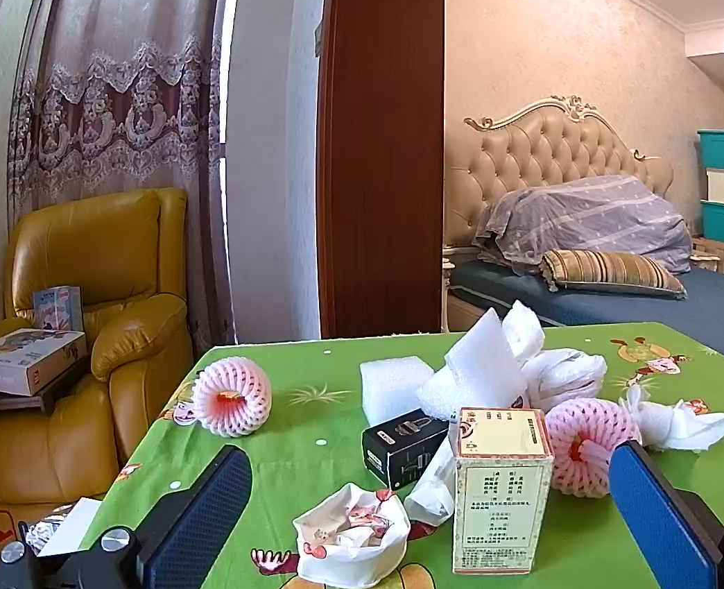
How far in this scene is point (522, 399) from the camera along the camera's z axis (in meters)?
0.337

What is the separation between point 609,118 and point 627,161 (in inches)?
13.61

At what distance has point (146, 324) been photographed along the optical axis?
1.038 meters

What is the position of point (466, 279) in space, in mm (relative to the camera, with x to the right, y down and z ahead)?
(506, -77, 2046)

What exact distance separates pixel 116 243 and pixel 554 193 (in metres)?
1.903

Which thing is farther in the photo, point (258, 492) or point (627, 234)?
point (627, 234)

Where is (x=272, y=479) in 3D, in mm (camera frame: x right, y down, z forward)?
(-81, 156, 340)

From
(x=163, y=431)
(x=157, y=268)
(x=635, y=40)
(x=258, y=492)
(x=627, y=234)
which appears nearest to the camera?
(x=258, y=492)

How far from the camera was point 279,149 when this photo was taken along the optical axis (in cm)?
159.7

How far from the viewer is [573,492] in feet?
0.866

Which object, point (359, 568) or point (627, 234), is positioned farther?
point (627, 234)

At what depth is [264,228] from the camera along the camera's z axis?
1646 millimetres

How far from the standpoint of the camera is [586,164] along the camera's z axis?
7.602 feet

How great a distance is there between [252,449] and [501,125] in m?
2.266

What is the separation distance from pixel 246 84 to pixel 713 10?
3675 millimetres

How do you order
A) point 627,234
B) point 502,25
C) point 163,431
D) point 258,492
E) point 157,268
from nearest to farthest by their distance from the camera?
point 258,492 → point 163,431 → point 157,268 → point 627,234 → point 502,25

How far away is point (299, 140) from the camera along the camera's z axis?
120.3cm

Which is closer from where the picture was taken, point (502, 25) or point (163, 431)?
point (163, 431)

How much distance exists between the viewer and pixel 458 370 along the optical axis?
282mm

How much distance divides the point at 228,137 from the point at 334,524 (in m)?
1.592

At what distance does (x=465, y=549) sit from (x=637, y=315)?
122.4 centimetres

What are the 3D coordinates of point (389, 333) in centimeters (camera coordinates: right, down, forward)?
(6.2, 8.8, 96.9)

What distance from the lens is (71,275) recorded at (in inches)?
54.21
